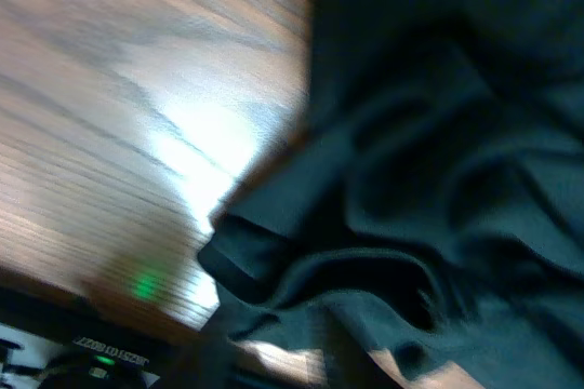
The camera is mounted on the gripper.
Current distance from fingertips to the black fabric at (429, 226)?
11.4 cm
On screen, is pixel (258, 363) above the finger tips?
no
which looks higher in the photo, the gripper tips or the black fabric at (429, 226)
the black fabric at (429, 226)
